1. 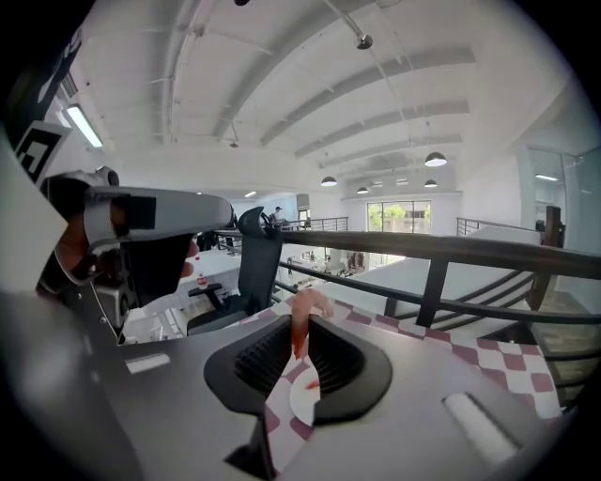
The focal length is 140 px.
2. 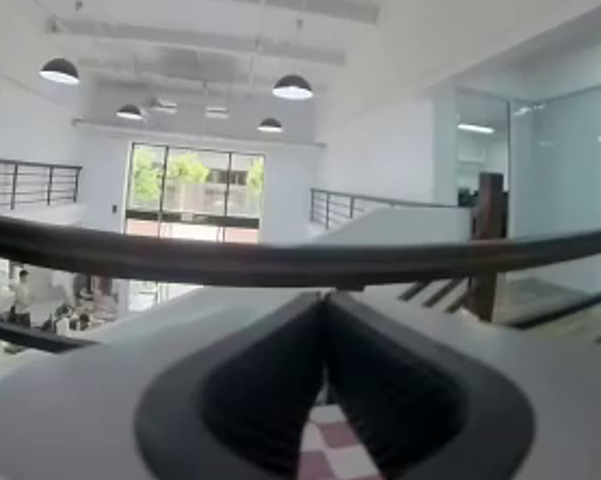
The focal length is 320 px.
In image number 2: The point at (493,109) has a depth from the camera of 3.65 metres.
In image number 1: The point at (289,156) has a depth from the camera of 4.64 metres.
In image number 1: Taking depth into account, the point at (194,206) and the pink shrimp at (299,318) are 0.11 metres apart.
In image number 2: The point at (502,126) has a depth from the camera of 3.73 metres.
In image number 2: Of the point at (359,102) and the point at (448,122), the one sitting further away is the point at (359,102).
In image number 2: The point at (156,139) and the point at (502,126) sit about 5.69 metres from each other.
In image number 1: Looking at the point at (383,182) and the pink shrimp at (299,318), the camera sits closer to the pink shrimp at (299,318).
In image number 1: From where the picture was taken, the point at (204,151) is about 3.07 metres away.
